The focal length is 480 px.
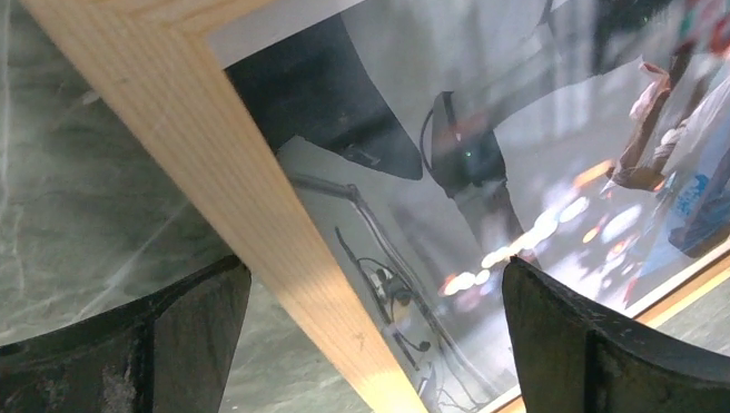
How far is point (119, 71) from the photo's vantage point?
9.1 cm

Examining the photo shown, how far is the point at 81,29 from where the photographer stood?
0.085 m

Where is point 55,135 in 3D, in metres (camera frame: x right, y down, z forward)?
(-0.068, -0.016, 0.108)

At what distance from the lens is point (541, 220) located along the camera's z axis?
200mm

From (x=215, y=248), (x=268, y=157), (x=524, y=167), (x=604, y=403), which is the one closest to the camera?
(x=604, y=403)

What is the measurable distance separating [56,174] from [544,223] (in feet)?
0.567

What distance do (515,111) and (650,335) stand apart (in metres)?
0.089

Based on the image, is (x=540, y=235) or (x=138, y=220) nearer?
(x=138, y=220)

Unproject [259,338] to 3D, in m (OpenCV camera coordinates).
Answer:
(-0.039, 0.049, 0.181)

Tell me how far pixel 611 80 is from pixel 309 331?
0.444 feet

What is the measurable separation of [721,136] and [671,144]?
0.128ft

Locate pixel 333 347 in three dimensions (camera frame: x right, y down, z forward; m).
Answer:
(-0.011, 0.051, 0.173)

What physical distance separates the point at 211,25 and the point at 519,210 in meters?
0.137

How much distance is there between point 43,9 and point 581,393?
0.113 m

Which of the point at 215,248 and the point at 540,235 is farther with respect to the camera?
the point at 540,235

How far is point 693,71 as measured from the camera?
0.180 m

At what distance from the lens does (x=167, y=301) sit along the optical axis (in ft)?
0.342

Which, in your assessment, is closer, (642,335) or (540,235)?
(642,335)

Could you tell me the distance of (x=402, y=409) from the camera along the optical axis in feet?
0.762

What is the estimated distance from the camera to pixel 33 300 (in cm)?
13.1

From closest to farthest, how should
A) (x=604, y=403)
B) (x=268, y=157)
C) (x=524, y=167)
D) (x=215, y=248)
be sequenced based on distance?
1. (x=604, y=403)
2. (x=268, y=157)
3. (x=215, y=248)
4. (x=524, y=167)

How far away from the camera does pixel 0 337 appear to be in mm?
134

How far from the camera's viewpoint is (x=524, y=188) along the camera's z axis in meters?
0.182
